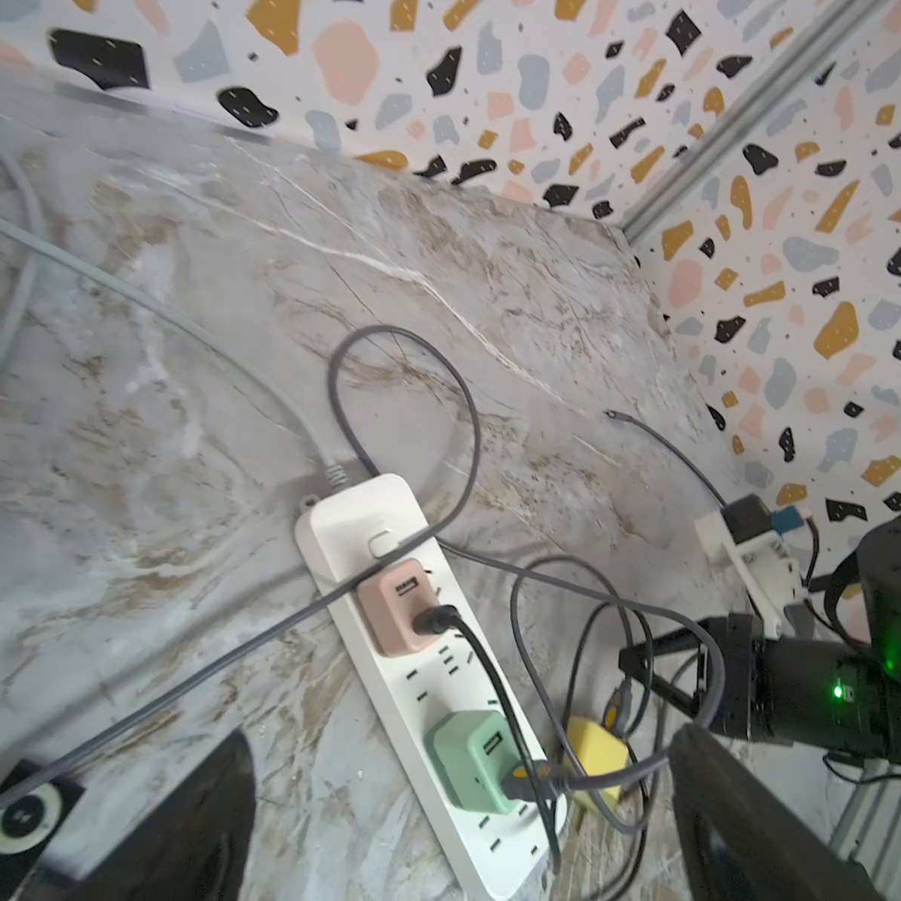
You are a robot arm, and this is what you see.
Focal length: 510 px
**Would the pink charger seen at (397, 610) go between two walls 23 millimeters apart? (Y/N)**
N

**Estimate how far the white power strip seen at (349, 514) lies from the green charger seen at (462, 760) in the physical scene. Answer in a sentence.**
The 3D distance between the green charger seen at (462, 760) and the white power strip seen at (349, 514) comes to 139 millimeters.

